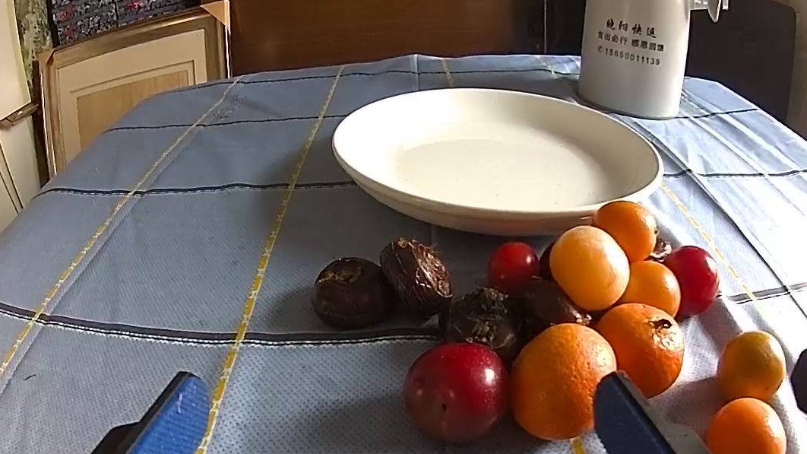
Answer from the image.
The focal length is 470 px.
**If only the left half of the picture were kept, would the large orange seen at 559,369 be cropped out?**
yes

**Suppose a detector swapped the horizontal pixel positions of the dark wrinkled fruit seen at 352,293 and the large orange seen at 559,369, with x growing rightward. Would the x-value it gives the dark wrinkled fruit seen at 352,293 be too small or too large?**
too large

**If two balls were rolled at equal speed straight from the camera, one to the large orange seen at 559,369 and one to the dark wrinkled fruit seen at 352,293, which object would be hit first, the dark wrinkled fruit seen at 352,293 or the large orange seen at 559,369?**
the large orange

